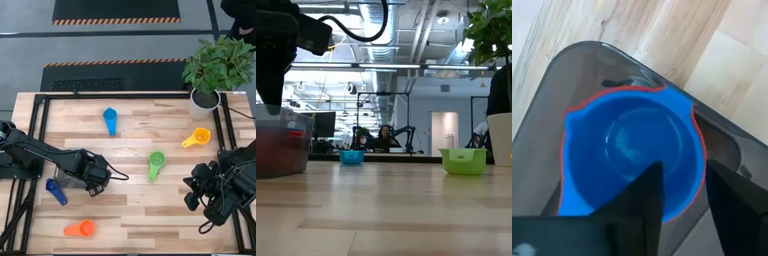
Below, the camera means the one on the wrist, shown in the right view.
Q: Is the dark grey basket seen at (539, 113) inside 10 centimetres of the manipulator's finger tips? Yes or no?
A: No.
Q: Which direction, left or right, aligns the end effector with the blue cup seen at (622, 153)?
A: Left.
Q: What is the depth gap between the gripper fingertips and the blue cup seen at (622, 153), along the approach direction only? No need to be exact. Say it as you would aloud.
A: Seven centimetres.
